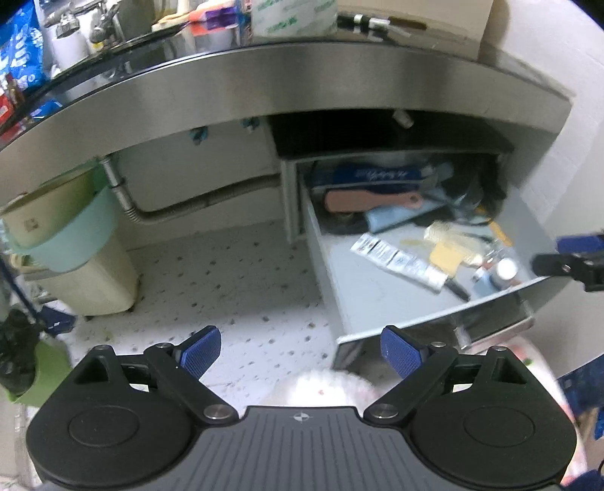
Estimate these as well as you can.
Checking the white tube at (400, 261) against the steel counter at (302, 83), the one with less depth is the steel counter.
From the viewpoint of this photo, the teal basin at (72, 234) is 45.1 centimeters away.
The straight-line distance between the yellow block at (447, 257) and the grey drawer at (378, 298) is 14.2 centimeters.
